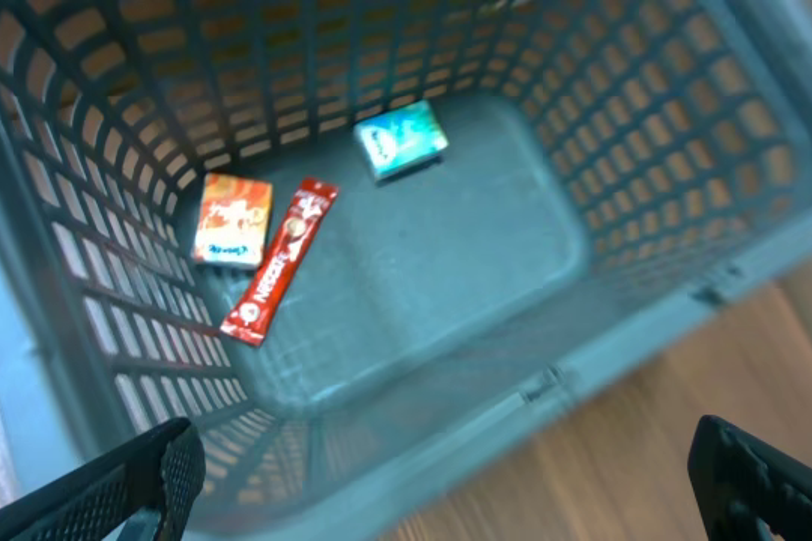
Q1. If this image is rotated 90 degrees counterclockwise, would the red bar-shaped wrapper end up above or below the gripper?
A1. below

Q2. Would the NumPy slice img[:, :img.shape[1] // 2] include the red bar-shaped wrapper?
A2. yes

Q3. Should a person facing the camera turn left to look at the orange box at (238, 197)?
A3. no

